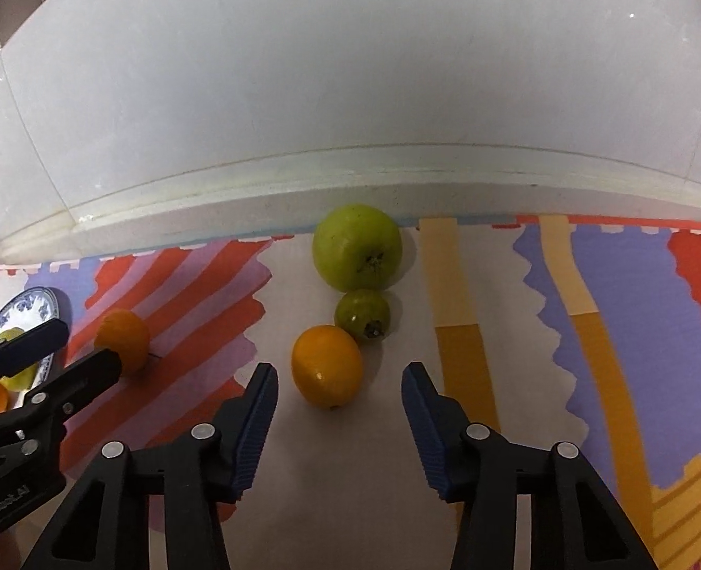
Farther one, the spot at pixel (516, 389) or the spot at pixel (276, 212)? The spot at pixel (276, 212).
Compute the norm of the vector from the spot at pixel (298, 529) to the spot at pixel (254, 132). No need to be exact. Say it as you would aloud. Twenty-one centimetres.
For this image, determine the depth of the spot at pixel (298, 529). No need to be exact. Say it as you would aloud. Eleven centimetres.
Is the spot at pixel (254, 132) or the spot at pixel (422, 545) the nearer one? The spot at pixel (422, 545).
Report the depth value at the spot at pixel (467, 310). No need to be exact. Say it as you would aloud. Seventeen centimetres.
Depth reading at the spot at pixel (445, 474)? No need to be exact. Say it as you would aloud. Seven centimetres.
